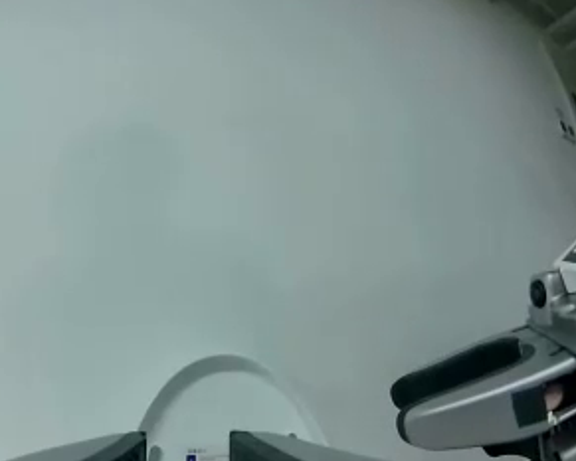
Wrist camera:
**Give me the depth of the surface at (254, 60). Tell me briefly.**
Estimated at 73.8 centimeters.

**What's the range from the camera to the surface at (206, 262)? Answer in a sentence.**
The depth is 57.8 centimeters.

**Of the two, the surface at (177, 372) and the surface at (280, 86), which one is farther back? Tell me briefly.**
Probably the surface at (280, 86).

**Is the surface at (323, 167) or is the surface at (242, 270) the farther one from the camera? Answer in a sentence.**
It's the surface at (323, 167).

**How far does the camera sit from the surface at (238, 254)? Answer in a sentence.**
It's about 60.5 centimeters away.

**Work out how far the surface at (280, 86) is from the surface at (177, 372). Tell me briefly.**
Approximately 69.0 centimeters.

